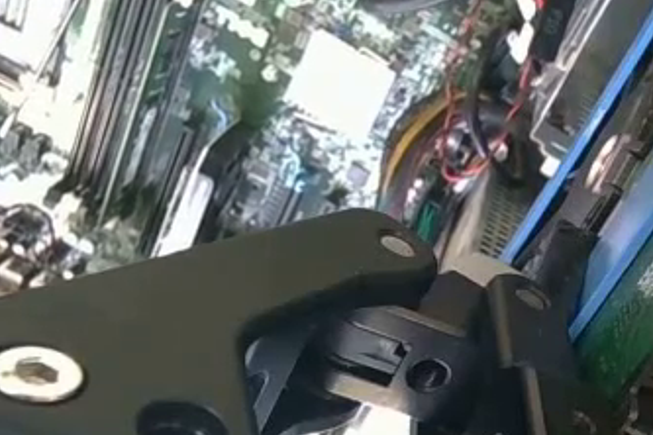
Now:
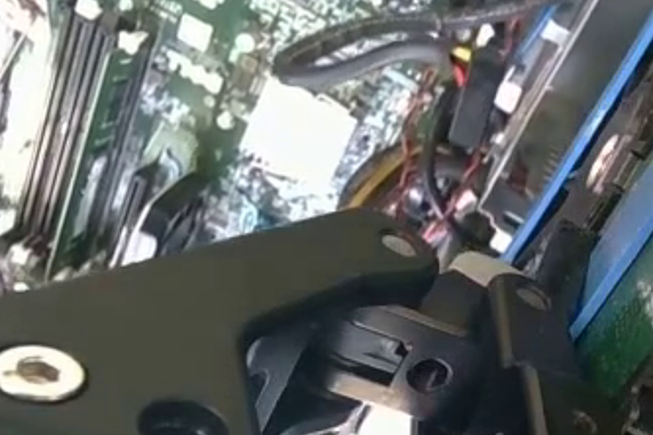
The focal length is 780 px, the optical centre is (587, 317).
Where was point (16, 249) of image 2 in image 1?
[68, 198]
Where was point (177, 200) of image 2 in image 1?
[230, 145]
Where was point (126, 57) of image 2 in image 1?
[181, 11]
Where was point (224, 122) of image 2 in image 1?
[268, 75]
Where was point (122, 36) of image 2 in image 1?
out of view
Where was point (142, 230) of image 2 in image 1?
[199, 173]
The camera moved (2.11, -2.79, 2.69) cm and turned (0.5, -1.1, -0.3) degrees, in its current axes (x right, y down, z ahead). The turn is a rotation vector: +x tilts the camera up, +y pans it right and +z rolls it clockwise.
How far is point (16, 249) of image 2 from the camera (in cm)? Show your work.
Match in image 1: (68, 198)
Lens distortion: too large to triangulate
Depth by eye ≈ 40.4 cm
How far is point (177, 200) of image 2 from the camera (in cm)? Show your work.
Match in image 1: (230, 145)
Lens distortion: small
Without the rotation = (230, 145) rotated by (-0.5, 1.1, 0.3) degrees = (249, 152)
Parallax in x = 249 - 177 = 72 px
Pixels from centre = 249 - 587 = -338 px
Depth = (focal length * move right - pixels from centre * move ahead) / parallax = (780 * 2.11 - (-338) * 2.69) / 72 = (1645.8 - (-909.22)) / 72 = 2555.02 / 72 = 35.5 cm
